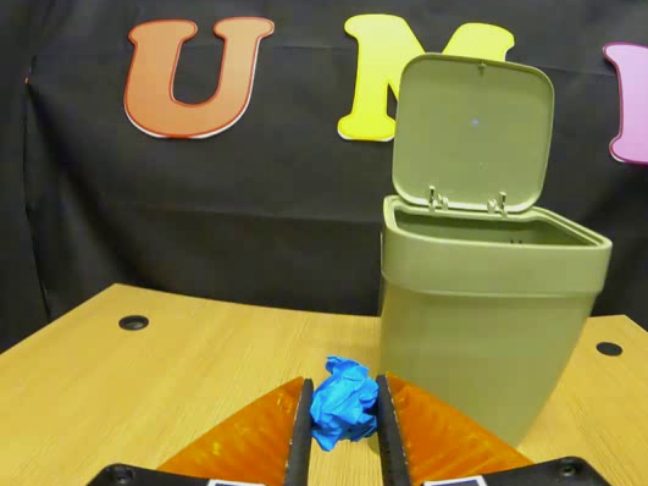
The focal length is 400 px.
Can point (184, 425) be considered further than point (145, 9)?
No

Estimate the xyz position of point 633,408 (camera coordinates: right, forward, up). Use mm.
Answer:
(401, 347, -258)

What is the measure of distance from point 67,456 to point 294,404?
0.35 m

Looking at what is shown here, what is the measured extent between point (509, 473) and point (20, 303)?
0.94m

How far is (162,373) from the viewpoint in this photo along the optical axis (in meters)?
0.46

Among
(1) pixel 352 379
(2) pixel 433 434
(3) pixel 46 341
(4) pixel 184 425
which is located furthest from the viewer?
(3) pixel 46 341

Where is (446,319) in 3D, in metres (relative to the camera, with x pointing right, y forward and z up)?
(0.084, 0.257, -0.061)

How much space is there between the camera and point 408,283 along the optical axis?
257mm

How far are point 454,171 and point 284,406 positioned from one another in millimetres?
341

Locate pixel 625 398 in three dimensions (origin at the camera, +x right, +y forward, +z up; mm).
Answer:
(402, 371, -250)

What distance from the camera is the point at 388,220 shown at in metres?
0.29

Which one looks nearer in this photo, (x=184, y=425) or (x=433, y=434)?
(x=433, y=434)

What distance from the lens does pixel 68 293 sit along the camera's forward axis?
74.1cm

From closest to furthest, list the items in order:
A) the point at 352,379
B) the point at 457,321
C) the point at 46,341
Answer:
the point at 352,379, the point at 457,321, the point at 46,341

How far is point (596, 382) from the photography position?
1.388 feet

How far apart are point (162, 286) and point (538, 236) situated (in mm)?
664

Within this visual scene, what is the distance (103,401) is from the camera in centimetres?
37.7

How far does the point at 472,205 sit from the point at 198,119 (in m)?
0.51

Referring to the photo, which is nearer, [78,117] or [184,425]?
[184,425]

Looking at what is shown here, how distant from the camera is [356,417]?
0.12 metres

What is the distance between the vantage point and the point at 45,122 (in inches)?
24.96

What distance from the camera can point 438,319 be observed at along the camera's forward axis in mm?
258

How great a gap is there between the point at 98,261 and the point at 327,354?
53.1 centimetres
